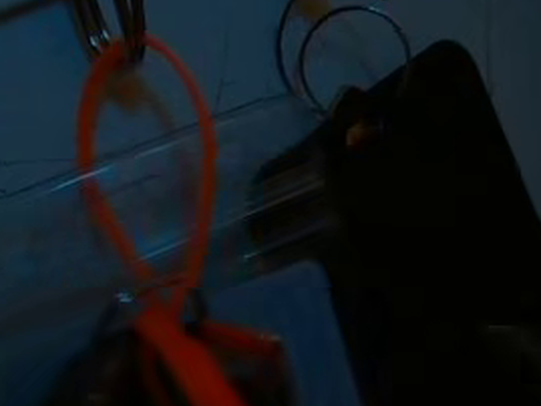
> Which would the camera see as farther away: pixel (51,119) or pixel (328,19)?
Pixel (328,19)
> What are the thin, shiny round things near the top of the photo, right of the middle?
They look like metal rings, similar to key rings.
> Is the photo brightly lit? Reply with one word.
No
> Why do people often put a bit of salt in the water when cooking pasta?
Salt in the water seasons the pasta as it cooks, so it tastes less bland.
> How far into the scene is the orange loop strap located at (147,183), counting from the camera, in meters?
0.137 meters
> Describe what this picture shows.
It is a dim, blurry close-up of an orange loop, metal rings, a clear plastic strip and a large black object against a pale bluish surface.
